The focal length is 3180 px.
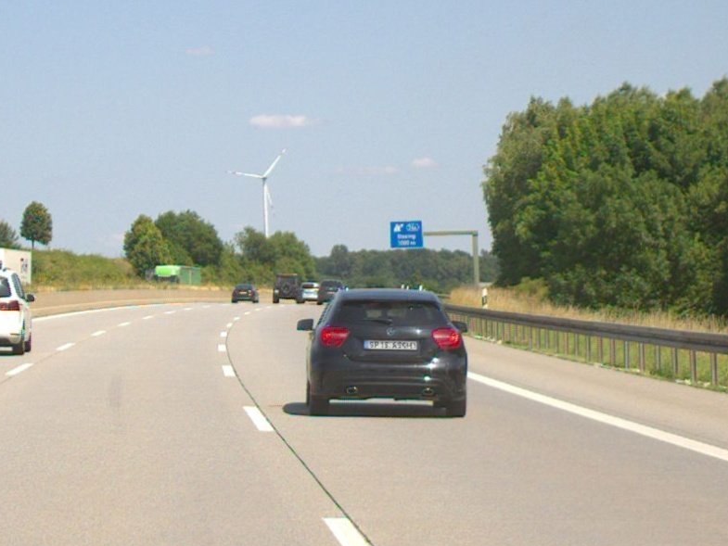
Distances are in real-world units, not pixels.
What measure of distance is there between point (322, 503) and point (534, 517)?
1.82 meters

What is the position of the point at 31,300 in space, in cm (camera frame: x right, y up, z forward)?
(-621, -52, 5929)

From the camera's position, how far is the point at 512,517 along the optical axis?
19924 millimetres

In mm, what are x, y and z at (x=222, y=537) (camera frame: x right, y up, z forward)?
(-821, -1521, 18355)

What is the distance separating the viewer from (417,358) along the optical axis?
111ft

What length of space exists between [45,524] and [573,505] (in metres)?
3.77

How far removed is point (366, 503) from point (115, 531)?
295 cm

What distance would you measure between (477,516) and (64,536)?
311 centimetres

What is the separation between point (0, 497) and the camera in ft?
69.4

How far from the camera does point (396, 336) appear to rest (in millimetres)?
33698

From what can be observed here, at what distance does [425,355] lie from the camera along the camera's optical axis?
33888 millimetres

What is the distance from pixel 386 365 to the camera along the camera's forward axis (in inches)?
1333

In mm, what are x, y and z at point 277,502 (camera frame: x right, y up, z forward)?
(-570, -1515, 21022)

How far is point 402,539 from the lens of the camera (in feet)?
60.8

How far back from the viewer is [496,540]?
18207mm

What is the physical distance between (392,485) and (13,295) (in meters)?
36.9

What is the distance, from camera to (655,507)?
2116 centimetres
